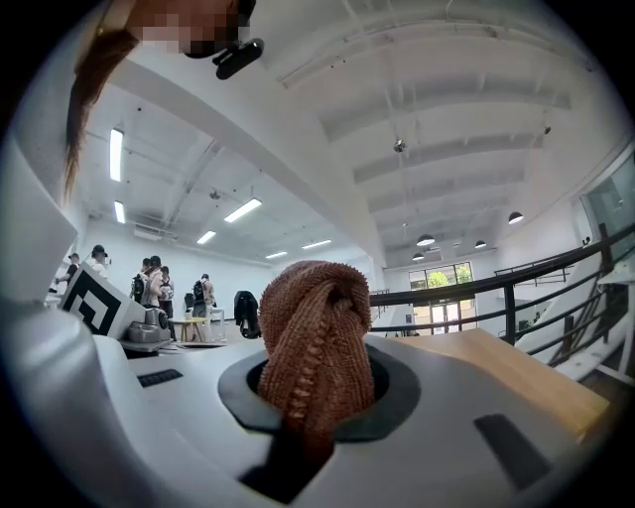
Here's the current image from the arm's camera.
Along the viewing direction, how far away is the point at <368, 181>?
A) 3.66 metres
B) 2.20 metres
A

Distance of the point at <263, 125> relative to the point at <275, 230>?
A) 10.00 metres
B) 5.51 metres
B

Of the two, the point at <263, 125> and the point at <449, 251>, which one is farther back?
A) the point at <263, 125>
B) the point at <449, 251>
B

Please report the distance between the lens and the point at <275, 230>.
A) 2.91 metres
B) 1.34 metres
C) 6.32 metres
C

